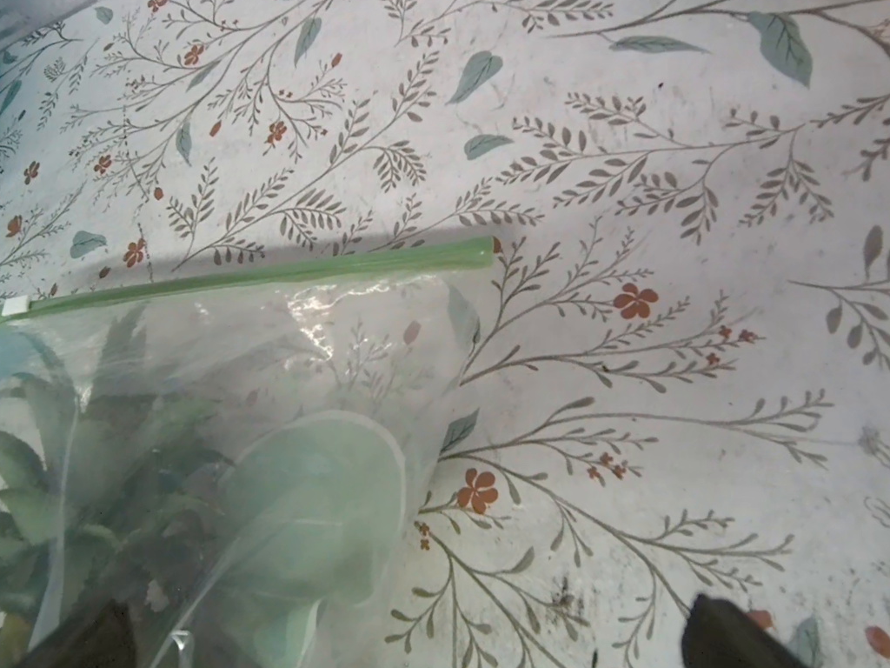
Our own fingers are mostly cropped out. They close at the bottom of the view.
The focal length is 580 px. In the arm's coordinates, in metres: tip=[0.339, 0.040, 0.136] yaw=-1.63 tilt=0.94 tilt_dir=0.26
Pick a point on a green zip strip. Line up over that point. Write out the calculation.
Green zip strip: at (461, 254)
Spot straight below the gripper: (558, 607)
Gap right in the image ~ -0.024 m
Gap up in the image ~ 0.122 m
Image right, in the arm's axes = (cos(yaw), sin(yaw)) = (cos(-1.63), sin(-1.63)) = (-0.059, -0.998)
Image up, in the arm's axes = (-sin(yaw), cos(yaw)) = (0.998, -0.059)
Move = gap right * image right + gap up * image up = -0.024 * (-0.059, -0.998) + 0.122 * (0.998, -0.059) = (0.123, 0.017) m
Target = tip + move = (0.339, 0.040) + (0.123, 0.017) = (0.462, 0.057) m
Distance to move = sqrt(0.123**2 + 0.017**2) = 0.124 m
Already lined up (within 0.02 m)? 0.124 >= 0.02, so no
